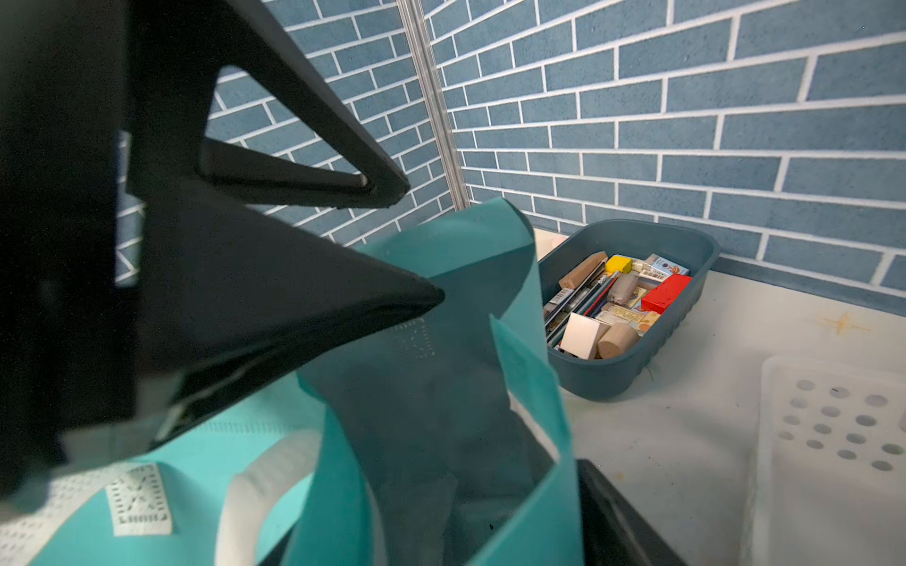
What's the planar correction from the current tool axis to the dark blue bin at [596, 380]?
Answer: right: 12.5 centimetres / down: 10.9 centimetres
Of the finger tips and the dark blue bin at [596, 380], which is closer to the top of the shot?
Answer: the dark blue bin at [596, 380]
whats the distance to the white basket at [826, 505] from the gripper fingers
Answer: 29.0 centimetres
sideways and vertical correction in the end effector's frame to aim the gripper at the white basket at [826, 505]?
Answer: right: 24.9 centimetres / down: 12.8 centimetres
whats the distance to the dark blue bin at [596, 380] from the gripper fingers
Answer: 23.5 centimetres
